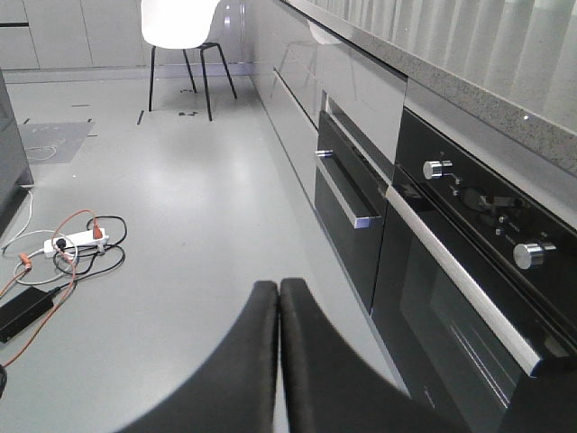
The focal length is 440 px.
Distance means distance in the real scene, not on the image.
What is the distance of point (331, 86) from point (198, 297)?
0.791 m

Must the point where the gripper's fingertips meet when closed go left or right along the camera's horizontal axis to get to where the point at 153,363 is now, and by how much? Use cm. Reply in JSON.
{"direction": "left", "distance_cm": 33.8}

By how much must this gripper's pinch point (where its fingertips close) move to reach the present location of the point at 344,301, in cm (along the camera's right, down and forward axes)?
(21.6, 30.3, 131.4)

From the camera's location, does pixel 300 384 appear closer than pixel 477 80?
Yes

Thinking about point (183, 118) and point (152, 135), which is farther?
point (183, 118)

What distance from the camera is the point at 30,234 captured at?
175.2 cm

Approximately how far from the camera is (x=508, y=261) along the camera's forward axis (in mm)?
605

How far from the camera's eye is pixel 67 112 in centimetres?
297.0

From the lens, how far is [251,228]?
5.923 ft

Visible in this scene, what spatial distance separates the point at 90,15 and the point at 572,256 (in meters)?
3.638

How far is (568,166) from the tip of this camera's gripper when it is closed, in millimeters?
470

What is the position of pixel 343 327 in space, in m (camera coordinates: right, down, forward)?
(0.199, 0.386, 1.340)

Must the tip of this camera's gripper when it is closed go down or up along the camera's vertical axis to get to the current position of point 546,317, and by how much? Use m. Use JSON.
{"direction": "down", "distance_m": 0.116}

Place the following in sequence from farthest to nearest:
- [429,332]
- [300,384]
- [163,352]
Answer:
[163,352] → [429,332] → [300,384]

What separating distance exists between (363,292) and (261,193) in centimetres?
90.1

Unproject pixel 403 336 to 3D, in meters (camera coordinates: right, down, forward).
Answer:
(0.284, 0.311, 1.011)

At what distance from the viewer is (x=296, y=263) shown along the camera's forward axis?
5.262 ft

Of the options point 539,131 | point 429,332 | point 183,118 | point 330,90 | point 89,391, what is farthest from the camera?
point 183,118

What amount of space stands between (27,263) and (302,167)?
111.4 cm

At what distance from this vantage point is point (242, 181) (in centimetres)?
215.5

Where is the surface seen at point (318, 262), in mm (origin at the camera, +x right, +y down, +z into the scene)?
(148, 234, 1609)

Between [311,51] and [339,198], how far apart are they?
57.9 centimetres

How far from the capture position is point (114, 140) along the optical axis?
2576 millimetres

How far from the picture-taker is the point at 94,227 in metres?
1.707

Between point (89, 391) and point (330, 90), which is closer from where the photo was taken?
point (89, 391)

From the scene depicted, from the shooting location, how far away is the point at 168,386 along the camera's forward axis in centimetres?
116.3

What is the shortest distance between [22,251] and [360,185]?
1.270 m
